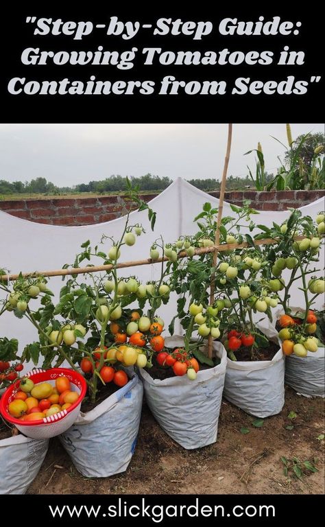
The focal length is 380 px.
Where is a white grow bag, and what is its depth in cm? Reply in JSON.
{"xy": [188, 401], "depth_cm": 143.2}
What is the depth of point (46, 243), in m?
1.54
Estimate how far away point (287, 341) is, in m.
1.65
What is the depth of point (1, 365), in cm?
133.3
